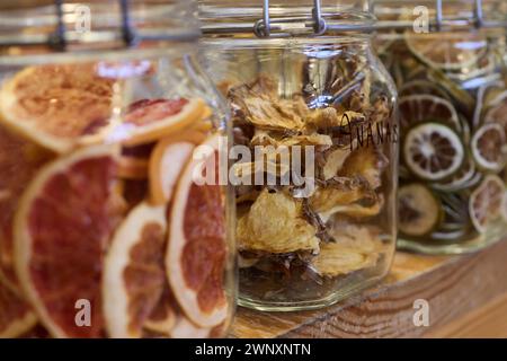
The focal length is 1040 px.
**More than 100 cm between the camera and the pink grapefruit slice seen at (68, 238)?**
no

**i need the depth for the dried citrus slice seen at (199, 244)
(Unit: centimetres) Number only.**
45.8

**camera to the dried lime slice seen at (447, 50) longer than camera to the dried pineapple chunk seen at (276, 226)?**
yes

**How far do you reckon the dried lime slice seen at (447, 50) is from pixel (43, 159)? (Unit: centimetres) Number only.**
32.1

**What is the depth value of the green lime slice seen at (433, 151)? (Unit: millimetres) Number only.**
647

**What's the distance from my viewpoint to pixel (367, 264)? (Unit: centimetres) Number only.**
56.4

